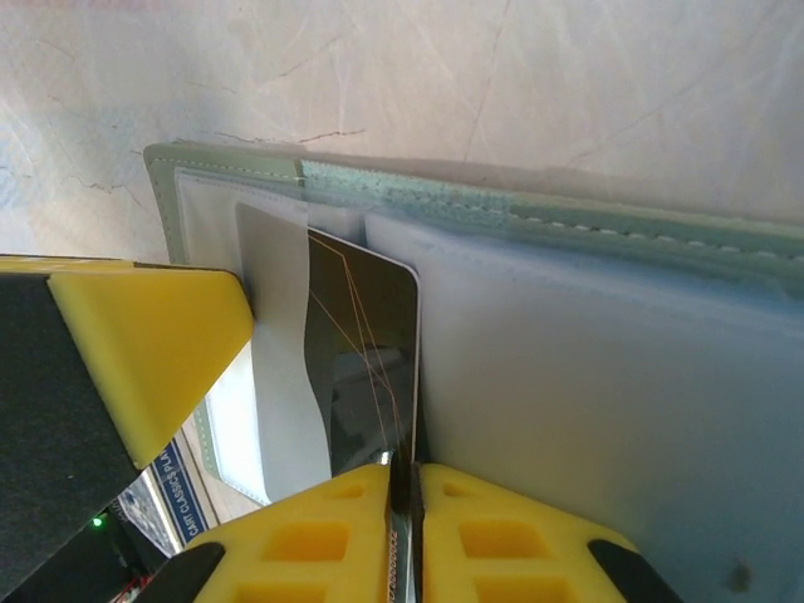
Which way, up or down in its own camera frame, should the end effector shift to point directly at the dark card at pixel (x=364, y=364)? Answer in a sentence. -> Per the wrist feed, pointing the jaws at the dark card at pixel (x=364, y=364) needs a move up.
What's the sideways correction so the jaws line up with the dark card at pixel (x=364, y=364)? Answer in a sentence. -> The horizontal offset in the image from the tool tip to the dark card at pixel (x=364, y=364) is 0.007 metres to the left.
From the tips of the fingers, how far forward along the approach axis is the dark card at pixel (x=364, y=364)? Answer in a sentence. -> Looking down the gripper's axis, the fingertips are behind the dark card at pixel (x=364, y=364) by 0.010 metres.
